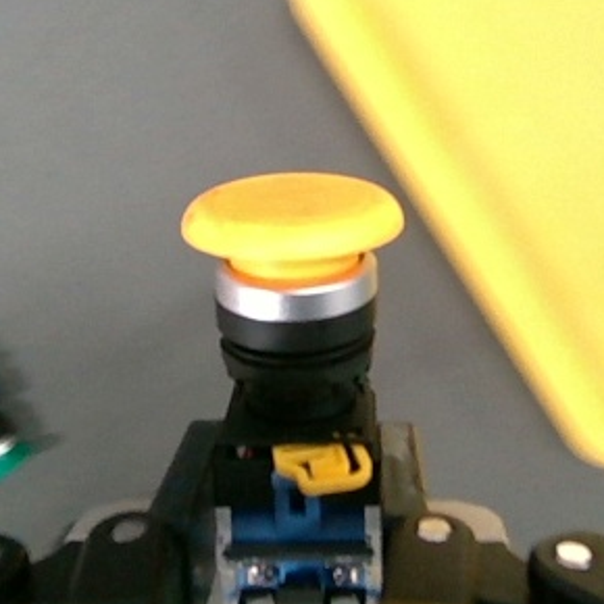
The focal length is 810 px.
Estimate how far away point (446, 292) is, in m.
0.437
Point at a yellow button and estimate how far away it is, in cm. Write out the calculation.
Position in the image: (282, 225)
Opposite edges: (182, 229), (400, 229)
Apparent span = 400 − 182 = 218 px
True span ≈ 4.0 cm
Distance = focal length × true span ÷ apparent span = 810 × 4.0 ÷ 218 = 14.9 cm
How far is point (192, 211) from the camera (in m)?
0.148
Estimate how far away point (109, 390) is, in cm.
45.9
